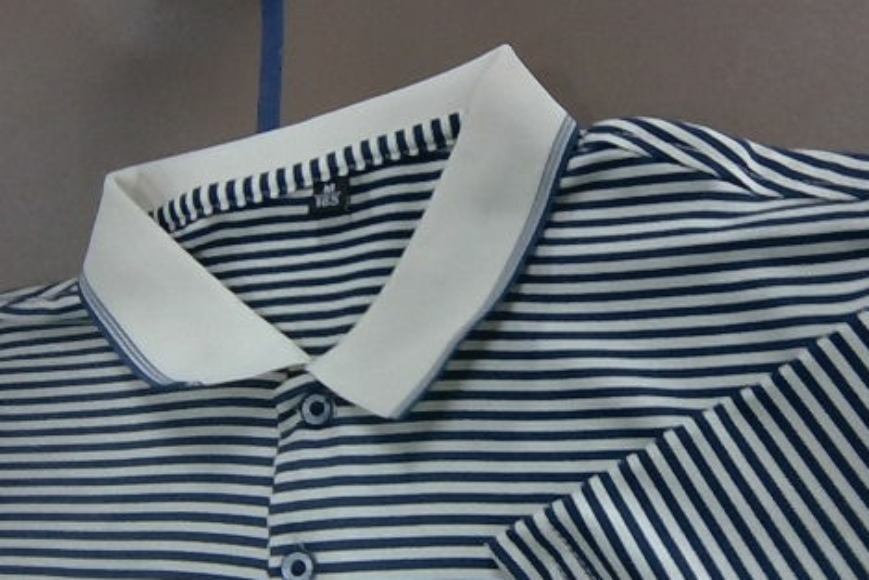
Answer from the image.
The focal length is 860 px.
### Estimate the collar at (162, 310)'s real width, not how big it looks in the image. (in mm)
161 mm or so.

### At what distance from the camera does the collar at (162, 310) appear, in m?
Looks like 0.30 m.

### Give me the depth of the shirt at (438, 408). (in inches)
11 in, roughly.

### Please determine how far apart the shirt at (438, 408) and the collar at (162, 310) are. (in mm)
109 mm or so.

